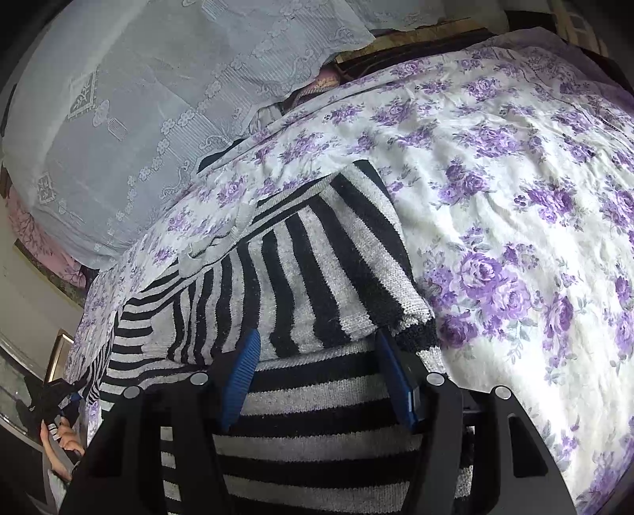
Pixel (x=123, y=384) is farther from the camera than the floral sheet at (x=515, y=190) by 0.08 m.
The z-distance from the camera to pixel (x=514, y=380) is 0.07 m.
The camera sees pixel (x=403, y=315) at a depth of 0.11 m.
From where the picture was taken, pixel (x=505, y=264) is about 0.11 m away.
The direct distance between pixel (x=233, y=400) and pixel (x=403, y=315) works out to 0.08 m.
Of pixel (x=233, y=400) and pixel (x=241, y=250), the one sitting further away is pixel (x=241, y=250).
